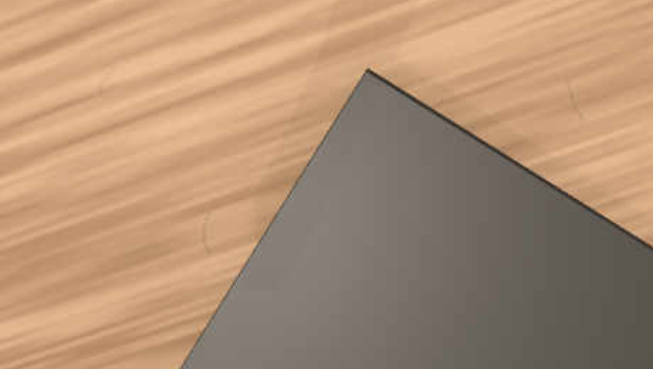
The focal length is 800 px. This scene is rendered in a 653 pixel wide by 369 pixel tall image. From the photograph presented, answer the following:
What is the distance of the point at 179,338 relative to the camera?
0.176 metres

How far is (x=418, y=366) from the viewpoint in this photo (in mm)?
168

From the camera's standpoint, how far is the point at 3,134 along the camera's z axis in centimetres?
16.4

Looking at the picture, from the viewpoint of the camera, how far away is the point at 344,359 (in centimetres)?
16.9

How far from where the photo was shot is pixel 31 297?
17.6 cm

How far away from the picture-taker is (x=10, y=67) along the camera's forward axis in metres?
0.159

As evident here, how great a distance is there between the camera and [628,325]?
0.526 ft

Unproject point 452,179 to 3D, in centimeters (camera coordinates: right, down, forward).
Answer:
(2.4, -0.1, 15.3)

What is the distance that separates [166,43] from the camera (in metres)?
0.154
